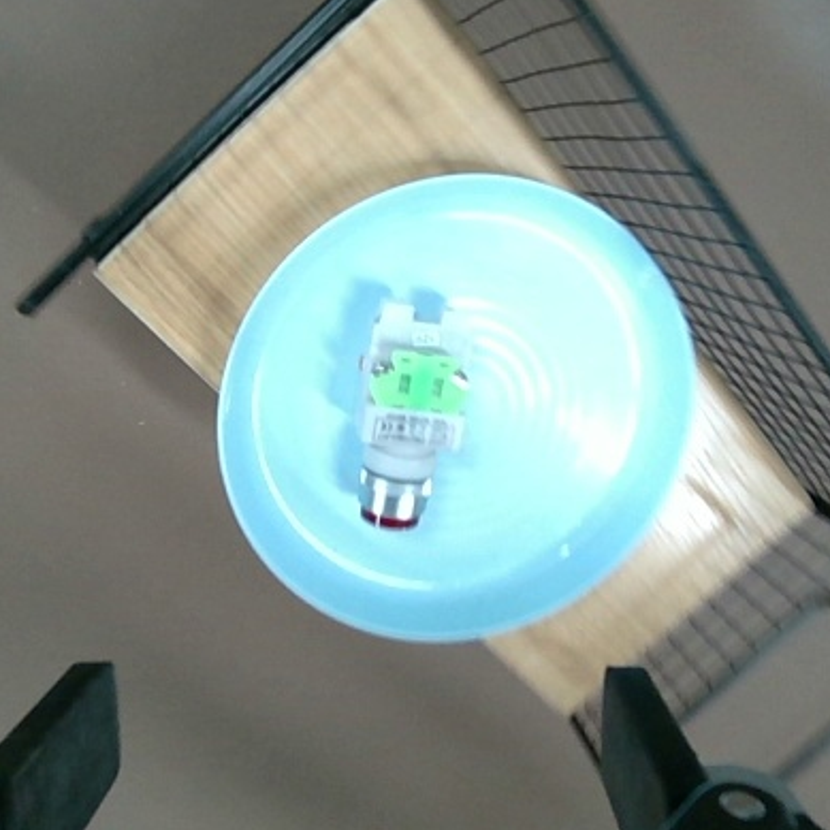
### how far to the plate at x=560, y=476 from gripper tips in each direction
Measure in mm. No need to be exact. Number only. Use signs: + is right and down and forward.
(69, -16, 170)

